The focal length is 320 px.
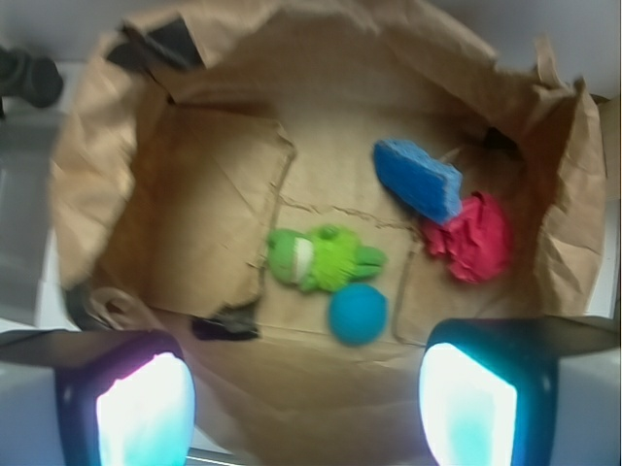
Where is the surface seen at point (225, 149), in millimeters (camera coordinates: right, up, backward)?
(-52, 66, -239)

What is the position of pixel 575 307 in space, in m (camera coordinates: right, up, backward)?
(0.124, -0.031, -0.131)

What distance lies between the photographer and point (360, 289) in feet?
0.70

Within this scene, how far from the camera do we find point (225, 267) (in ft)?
0.76

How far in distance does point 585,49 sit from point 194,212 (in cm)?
28.2

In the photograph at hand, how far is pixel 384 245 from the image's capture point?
0.778 ft

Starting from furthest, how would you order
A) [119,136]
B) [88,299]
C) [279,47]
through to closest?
[279,47] > [119,136] > [88,299]

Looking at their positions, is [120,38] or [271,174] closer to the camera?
[120,38]

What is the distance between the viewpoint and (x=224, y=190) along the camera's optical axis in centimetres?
23.8

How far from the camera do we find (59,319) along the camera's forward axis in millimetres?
238

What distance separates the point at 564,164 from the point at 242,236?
0.19m

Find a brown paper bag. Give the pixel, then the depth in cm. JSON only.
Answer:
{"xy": [98, 155], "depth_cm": 13.5}

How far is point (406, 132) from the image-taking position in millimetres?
236

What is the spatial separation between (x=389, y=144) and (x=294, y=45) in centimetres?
8.9

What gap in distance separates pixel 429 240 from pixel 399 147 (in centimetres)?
6.9

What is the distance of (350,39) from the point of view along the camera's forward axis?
17.1cm

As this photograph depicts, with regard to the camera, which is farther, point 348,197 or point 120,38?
point 348,197

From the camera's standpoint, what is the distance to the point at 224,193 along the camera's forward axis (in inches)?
9.38
